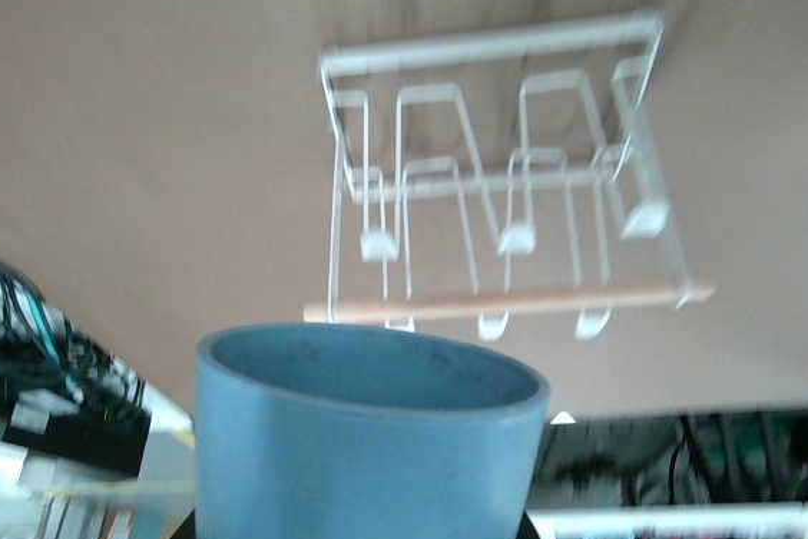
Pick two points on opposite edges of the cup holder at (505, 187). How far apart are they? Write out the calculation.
True size ≈ 29.2 cm
Edge pixels: (331, 209), (661, 170)
Apparent size = √((661 - 331)² + (209 - 170)²) = 332 px
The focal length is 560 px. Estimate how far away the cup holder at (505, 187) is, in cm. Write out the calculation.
Distance = focal length · true size / apparent size = 560 · 29.2 / 332 = 49.3 cm
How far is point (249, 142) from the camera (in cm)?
45.1
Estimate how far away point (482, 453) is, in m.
0.103
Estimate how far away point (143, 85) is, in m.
0.404
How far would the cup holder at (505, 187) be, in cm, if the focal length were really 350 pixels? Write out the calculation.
Distance = focal length · true size / apparent size = 350 · 29.2 / 332 = 30.8 cm
